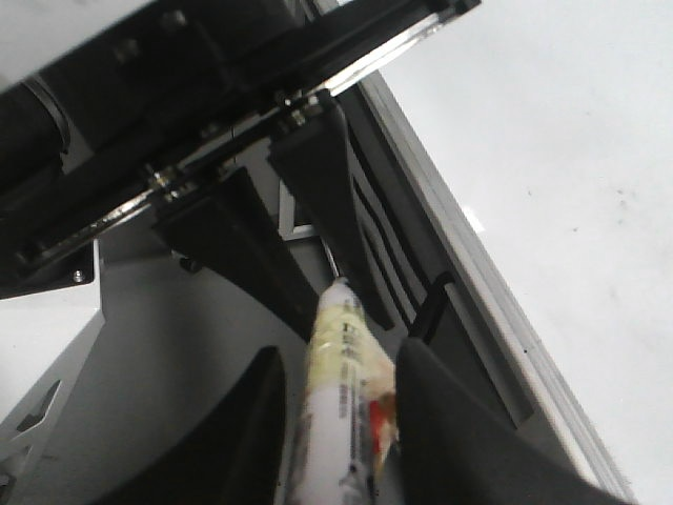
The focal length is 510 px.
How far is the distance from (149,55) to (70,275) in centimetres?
35.2

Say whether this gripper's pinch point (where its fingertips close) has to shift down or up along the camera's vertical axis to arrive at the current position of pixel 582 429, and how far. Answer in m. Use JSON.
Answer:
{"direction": "down", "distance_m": 0.070}

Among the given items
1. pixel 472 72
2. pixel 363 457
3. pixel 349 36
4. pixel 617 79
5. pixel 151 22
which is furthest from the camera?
pixel 472 72

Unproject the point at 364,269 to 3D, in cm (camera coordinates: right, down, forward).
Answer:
(0.7, 0.9, 15.7)

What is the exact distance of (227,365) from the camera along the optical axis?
1.234 meters

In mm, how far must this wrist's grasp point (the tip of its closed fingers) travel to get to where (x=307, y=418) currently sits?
16

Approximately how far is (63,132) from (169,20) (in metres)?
0.283

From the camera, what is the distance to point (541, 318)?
31.5 centimetres

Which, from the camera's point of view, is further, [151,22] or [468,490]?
[151,22]

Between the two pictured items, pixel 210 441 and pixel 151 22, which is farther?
pixel 151 22

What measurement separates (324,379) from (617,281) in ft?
0.810

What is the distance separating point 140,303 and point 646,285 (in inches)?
48.83

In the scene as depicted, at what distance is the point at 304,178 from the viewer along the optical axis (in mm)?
140

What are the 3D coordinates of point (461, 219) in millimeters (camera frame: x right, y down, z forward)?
(86, -16, 369)

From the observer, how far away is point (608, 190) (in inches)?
12.52

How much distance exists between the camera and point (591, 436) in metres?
0.277

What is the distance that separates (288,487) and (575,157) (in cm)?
31.1

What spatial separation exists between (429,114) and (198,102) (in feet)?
1.068

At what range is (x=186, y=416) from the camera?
1150mm

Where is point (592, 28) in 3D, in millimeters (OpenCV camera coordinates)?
(176, -149, 364)

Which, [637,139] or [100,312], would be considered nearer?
[637,139]

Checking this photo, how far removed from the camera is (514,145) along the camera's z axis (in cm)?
36.7

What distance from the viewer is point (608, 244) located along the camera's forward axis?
0.307m

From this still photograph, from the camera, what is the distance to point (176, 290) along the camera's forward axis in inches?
53.24

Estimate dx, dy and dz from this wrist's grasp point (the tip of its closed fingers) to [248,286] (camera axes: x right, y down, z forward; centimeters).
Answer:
(-2.8, -1.8, 3.6)

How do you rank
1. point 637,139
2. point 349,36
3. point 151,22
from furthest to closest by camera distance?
point 637,139 → point 349,36 → point 151,22

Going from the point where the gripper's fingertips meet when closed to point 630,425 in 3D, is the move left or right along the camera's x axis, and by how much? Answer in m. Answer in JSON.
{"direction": "right", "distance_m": 0.150}
